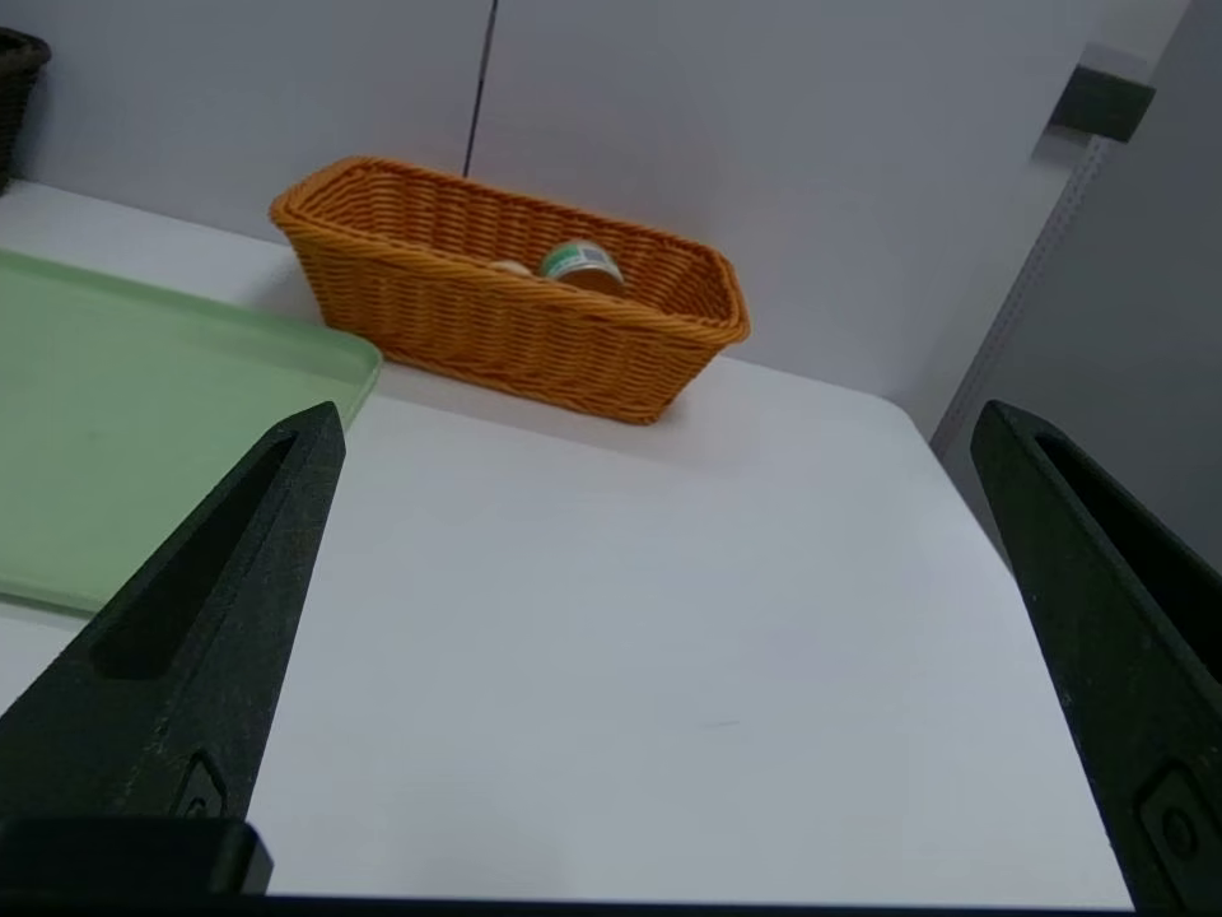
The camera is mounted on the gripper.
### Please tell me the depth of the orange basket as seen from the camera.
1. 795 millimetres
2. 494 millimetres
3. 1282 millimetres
2. 494 millimetres

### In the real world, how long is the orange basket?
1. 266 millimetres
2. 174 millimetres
1. 266 millimetres

